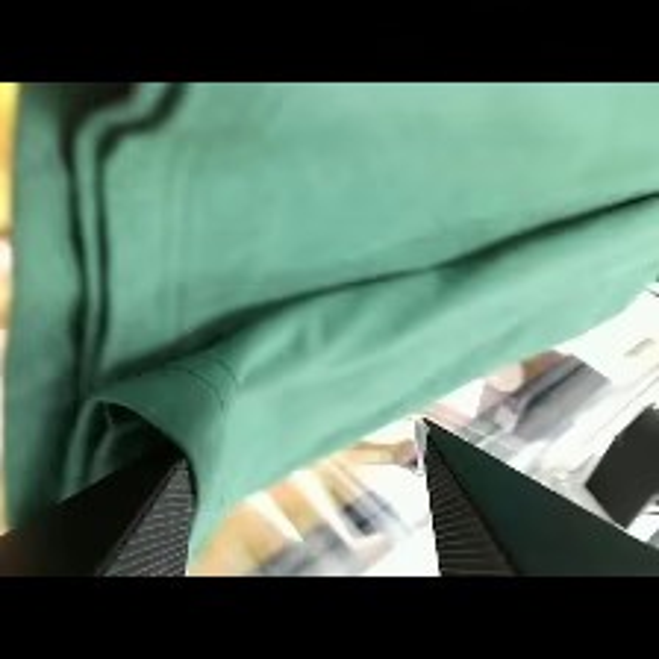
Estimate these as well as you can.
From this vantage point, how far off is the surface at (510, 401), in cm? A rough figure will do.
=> 56 cm
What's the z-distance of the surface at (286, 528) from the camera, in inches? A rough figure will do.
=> 16 in
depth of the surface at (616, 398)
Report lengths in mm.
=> 783 mm
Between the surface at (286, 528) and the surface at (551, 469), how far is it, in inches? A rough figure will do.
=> 16 in
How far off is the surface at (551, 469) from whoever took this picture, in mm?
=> 712 mm
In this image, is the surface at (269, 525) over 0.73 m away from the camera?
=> no
